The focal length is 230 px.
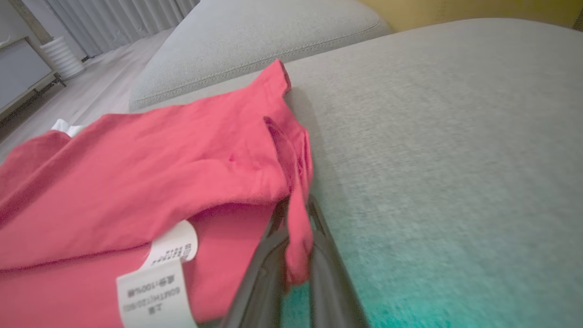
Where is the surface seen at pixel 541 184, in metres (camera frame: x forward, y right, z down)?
(0.098, 0.112, 0.009)

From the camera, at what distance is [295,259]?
0.236 ft

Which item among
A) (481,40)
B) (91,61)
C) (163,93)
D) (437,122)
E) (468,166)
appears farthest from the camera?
(91,61)

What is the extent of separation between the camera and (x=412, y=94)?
165mm

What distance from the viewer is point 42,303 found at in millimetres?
98

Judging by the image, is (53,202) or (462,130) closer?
(462,130)

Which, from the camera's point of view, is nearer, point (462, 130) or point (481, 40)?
point (462, 130)

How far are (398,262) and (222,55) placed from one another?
464 mm

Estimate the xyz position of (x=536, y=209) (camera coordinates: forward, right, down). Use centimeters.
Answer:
(9.0, 10.2, 1.9)

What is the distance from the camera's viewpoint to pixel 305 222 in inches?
3.12

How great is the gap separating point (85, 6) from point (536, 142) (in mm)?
4167

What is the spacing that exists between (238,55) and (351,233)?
42.6 centimetres

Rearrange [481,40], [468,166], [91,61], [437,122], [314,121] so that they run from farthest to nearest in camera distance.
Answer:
[91,61] > [481,40] > [314,121] > [437,122] > [468,166]

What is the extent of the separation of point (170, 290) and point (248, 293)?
0.138 feet

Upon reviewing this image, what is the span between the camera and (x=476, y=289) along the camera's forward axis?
0.248ft

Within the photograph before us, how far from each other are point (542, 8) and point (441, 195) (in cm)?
50.5

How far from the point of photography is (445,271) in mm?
82

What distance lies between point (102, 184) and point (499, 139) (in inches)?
9.68

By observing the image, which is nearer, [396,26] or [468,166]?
[468,166]

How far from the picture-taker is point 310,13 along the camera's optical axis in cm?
47.6

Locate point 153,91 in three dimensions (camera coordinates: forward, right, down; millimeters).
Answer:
(444, -257, -135)

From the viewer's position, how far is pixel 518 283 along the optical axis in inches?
2.91

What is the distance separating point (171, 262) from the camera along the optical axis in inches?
3.48
